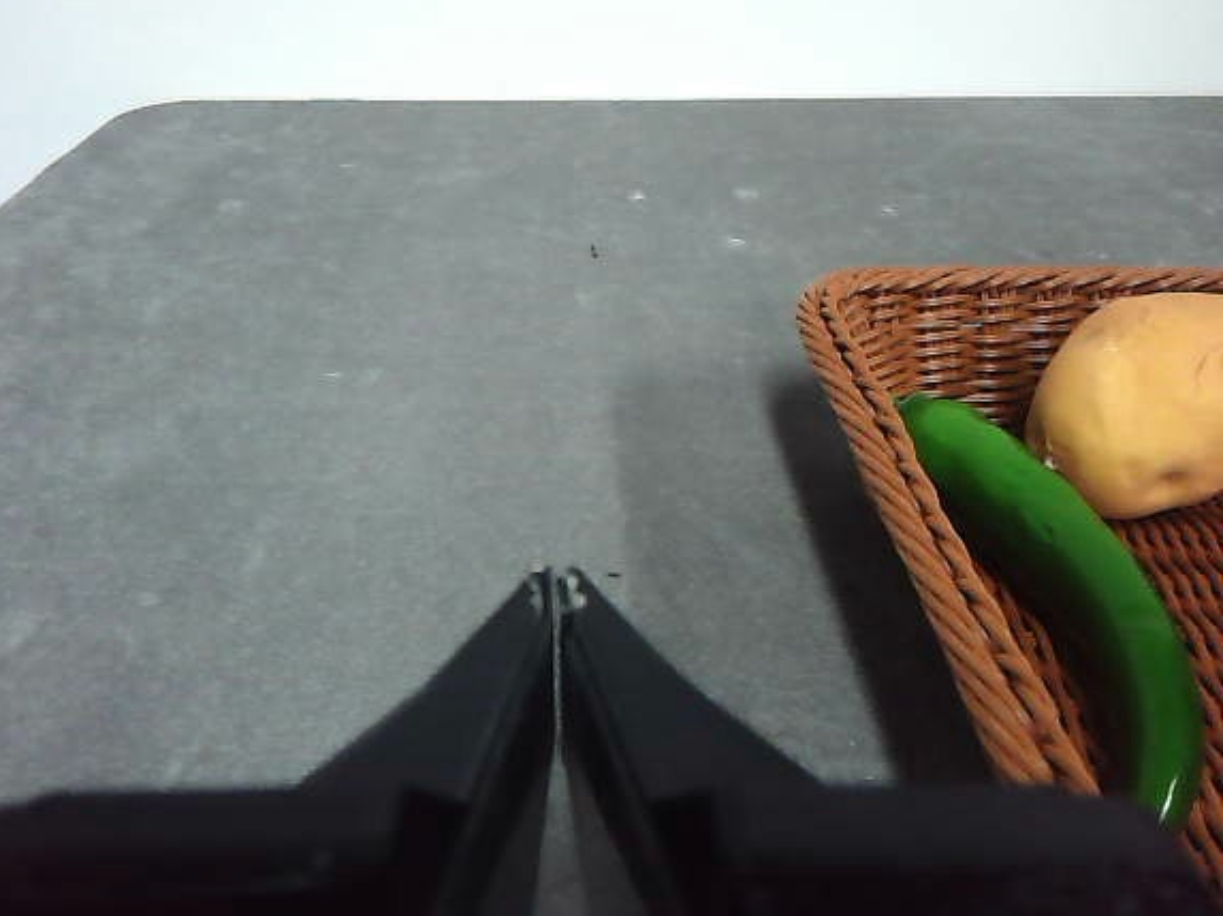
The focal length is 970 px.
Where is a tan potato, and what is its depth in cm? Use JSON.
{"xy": [1125, 419], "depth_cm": 27.8}
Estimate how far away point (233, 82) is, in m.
0.71
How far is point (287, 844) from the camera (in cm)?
5.3
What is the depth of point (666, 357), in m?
0.42
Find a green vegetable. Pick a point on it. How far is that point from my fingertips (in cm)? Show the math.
Where the fingertips would meet: at (555, 600), depth ≈ 13.3 cm
Green vegetable: at (1068, 569), depth ≈ 25.5 cm
Ahead = object depth − fingertip depth = 25.5 − 13.3 = 12.2 cm
Right of the fingertips ≈ 13.4 cm
Down from the fingertips ≈ 1.6 cm
Distance = √(ahead² + right² + down²) = √(12.2² + 13.4² + 1.6²) = 18.2 cm
